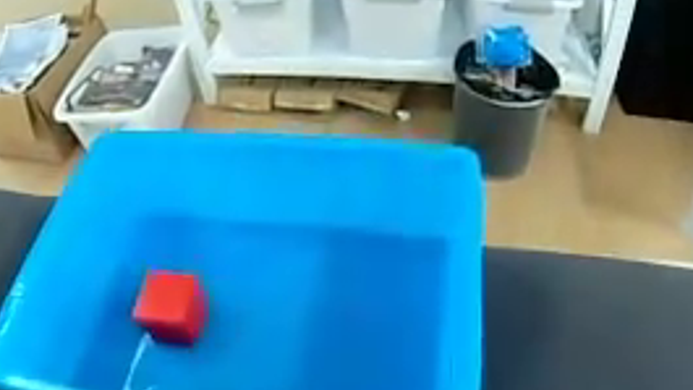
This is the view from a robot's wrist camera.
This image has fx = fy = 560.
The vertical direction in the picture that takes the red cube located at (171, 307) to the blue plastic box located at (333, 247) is up.
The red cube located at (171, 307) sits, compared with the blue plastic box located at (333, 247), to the left in the photo.
